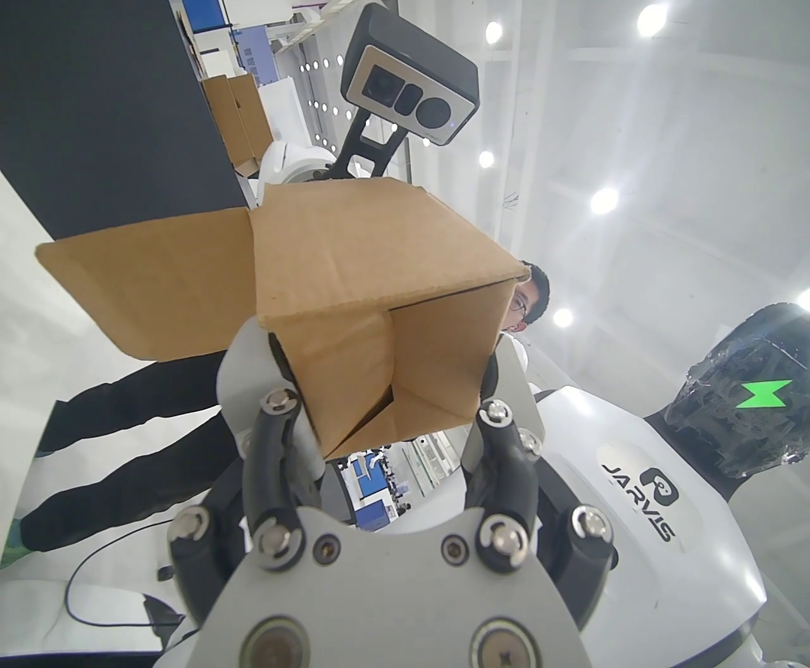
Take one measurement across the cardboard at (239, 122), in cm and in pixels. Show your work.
Physical span ≈ 12.8 cm
Edges: (219, 130), (265, 114)
Span in the image = √((265 − 219)² + (130 − 114)²) = 49 px
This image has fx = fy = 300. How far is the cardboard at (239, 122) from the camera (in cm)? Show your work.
Depth = focal length × physical span / span in the image = 300 × 12.8 / 49 = 78.4 cm
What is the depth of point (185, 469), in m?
0.75
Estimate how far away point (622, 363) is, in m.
3.90
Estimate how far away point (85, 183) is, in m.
0.70
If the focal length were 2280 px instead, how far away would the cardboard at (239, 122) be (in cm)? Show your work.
Depth = focal length × physical span / span in the image = 2280 × 12.8 / 49 = 595.6 cm
